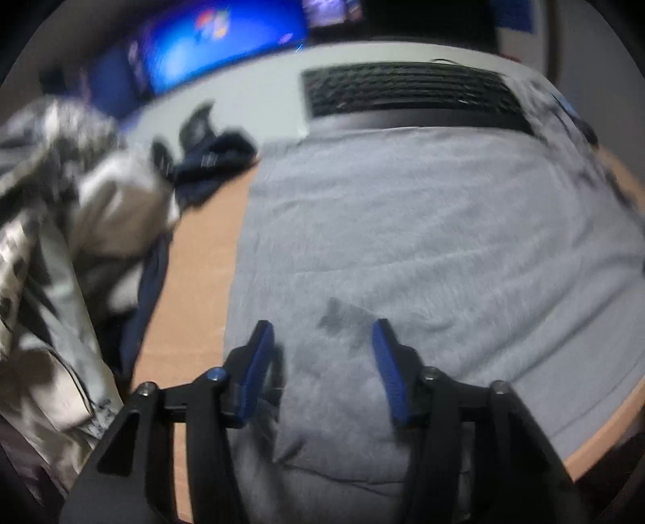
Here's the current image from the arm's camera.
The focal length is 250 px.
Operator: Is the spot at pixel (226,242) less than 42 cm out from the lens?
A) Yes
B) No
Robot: A
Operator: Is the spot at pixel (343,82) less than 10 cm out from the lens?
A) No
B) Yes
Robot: A
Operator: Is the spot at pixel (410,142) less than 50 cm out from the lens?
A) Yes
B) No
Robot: A
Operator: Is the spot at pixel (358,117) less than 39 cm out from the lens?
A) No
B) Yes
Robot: B
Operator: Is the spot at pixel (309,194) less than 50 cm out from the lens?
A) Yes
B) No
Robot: A
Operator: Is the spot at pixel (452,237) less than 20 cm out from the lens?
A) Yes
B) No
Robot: A
